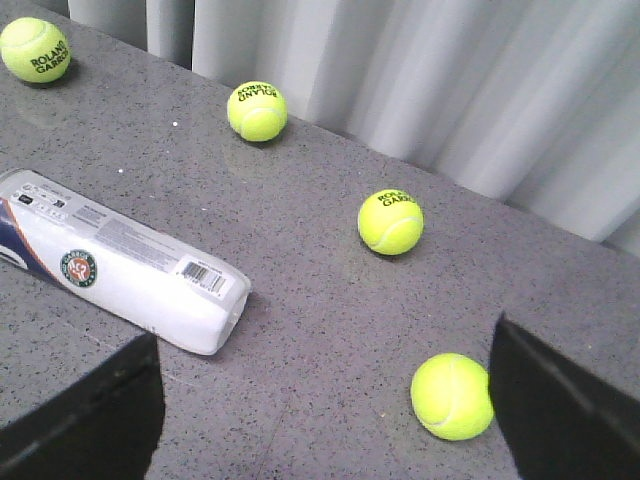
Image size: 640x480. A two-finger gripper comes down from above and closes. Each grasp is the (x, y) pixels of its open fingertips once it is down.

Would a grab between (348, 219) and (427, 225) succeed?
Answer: Yes

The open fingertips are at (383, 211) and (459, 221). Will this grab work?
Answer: No

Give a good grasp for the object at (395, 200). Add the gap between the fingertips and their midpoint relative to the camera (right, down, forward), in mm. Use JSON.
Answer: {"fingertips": [[351, 205], [426, 246]], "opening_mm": 88, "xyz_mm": [74, -3, 512]}

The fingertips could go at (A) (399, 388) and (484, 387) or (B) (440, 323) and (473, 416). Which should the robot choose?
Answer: A

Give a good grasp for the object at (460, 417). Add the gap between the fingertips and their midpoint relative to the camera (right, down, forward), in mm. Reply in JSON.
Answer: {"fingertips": [[432, 351], [466, 452]], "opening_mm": 83, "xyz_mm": [108, 140, 406]}

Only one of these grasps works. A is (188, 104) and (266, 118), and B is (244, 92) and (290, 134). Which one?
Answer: B

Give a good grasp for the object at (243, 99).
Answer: [[217, 108], [294, 125]]

